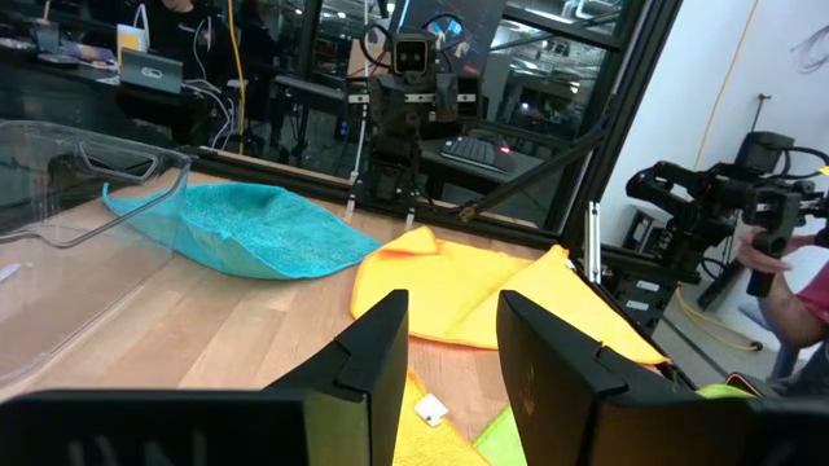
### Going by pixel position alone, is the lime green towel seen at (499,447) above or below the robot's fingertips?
below

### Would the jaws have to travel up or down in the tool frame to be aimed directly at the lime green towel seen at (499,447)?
down

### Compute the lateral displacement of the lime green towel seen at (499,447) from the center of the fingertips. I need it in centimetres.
right 5.0 centimetres

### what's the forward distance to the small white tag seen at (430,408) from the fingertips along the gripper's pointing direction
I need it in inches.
around 6.6 inches

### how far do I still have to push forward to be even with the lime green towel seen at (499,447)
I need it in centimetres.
around 14.2 centimetres

